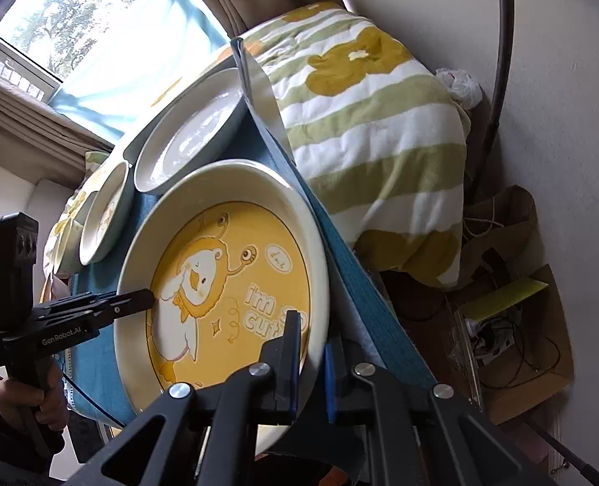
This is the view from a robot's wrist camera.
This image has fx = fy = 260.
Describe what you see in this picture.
Black gripper parts are in front of a round plate with a yellow cartoon design, with more dishes on a blue cloth, a striped floral bed cover and a box of odds and ends nearby.
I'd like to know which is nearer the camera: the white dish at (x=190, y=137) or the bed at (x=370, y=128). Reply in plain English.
Out of the white dish at (x=190, y=137) and the bed at (x=370, y=128), closest to the camera is the white dish.
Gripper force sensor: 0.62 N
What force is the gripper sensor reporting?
0.62 N
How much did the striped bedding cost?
The photo can't show what the bedding cost.
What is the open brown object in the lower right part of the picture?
A cardboard box
